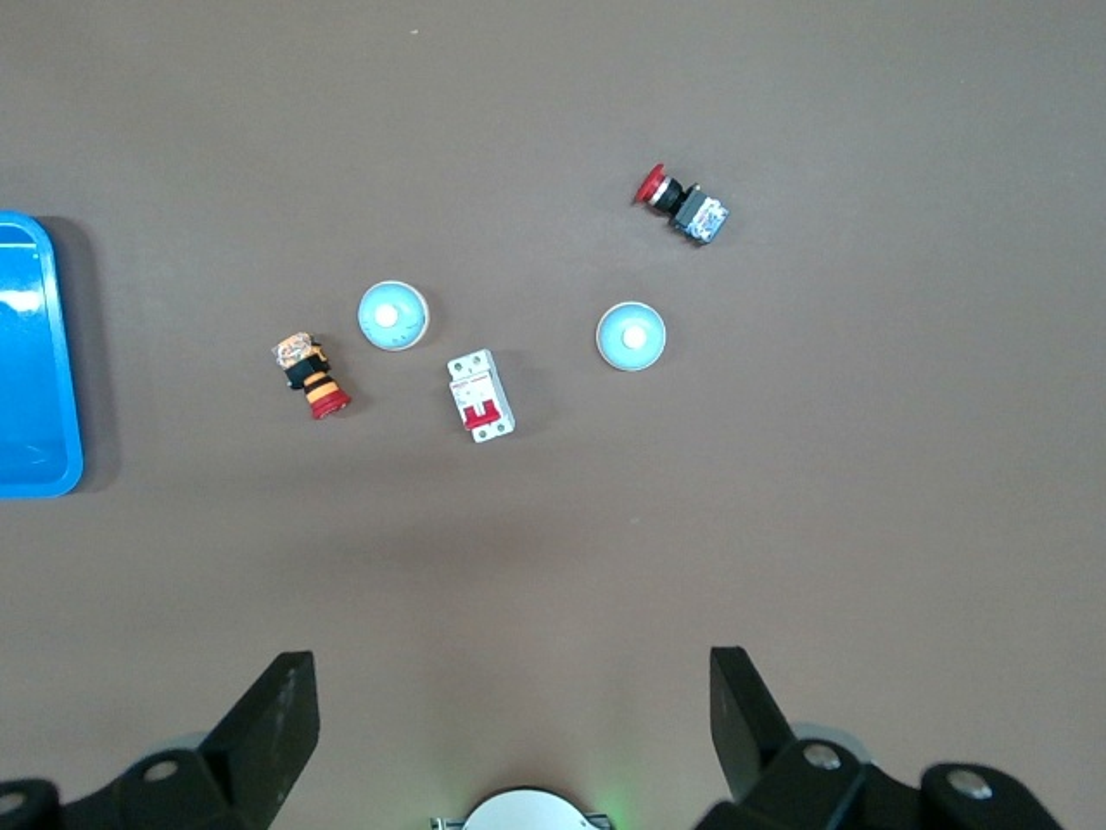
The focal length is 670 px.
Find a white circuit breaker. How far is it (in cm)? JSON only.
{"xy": [486, 414], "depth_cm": 57.7}
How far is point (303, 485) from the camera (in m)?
0.657
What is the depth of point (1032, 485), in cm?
64.5
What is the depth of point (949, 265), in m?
0.615
